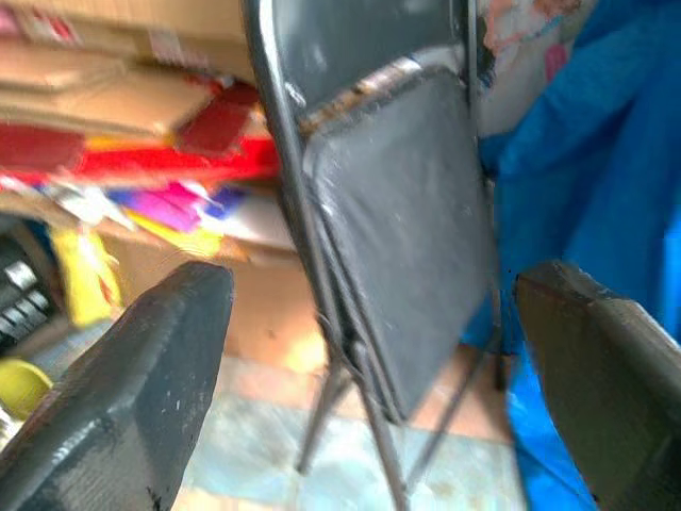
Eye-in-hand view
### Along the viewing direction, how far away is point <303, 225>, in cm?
38.8 cm.

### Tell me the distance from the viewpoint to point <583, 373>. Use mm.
75 mm.

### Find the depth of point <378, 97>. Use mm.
493 mm.

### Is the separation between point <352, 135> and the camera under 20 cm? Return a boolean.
False

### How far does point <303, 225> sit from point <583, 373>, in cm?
32.5 cm.

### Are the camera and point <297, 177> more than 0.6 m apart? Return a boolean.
False

